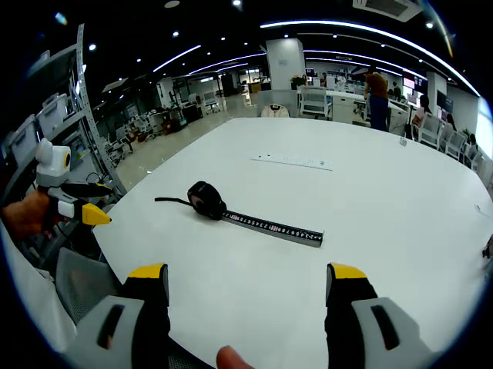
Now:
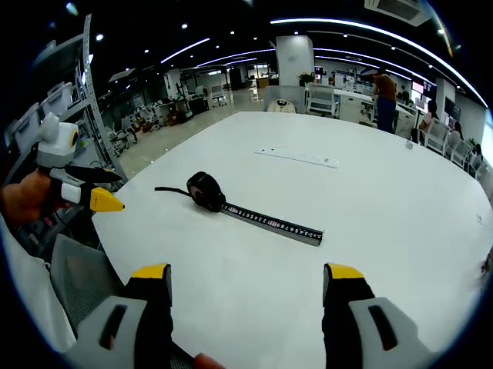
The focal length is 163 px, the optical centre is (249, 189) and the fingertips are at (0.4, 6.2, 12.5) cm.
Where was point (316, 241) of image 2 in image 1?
[317, 243]
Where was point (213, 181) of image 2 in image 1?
[214, 189]
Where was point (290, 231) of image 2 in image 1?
[291, 234]
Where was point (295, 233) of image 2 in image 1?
[296, 236]
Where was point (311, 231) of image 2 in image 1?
[312, 233]
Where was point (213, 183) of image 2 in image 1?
[214, 192]
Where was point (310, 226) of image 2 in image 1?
[310, 228]
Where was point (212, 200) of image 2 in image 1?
[214, 208]
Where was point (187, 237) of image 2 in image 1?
[190, 245]
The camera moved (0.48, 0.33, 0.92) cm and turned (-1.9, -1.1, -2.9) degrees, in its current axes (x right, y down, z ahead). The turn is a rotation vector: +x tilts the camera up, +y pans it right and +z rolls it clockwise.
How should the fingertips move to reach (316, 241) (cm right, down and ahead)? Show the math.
Same point in image 1: (317, 243)
Lens distortion: small
Without the rotation = (317, 243) rotated by (1.9, 1.1, 2.9) degrees = (317, 241)
Disparity in x = 317 - 316 = 1 px, too small to triangulate
Depth ≈ 27.1 cm
Right of the camera ≈ 12.3 cm
Down from the camera ≈ 9.5 cm
From the fingertips = (right, down, depth) - fingertips = (12.3, 9.5, 27.1) - (0.4, 6.2, 12.5) = (11.9, 3.3, 14.6) cm
If I closed now, would that point be between the fingertips? no
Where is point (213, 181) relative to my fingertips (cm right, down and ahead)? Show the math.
Same point in image 1: (214, 189)
Lens distortion: small
Without the rotation = (214, 189) rotated by (1.9, 1.1, 2.9) degrees = (217, 182)
Disparity in x = 217 - 213 = 4 px, too small to triangulate
Depth ≈ 35.3 cm
Right of the camera ≈ -7.9 cm
Down from the camera ≈ -2.0 cm
From the fingertips = (right, down, depth) - fingertips = (-7.9, -2.0, 35.3) - (0.4, 6.2, 12.5) = (-8.3, -8.2, 22.8) cm
If I closed now, would that point be between the fingertips? no
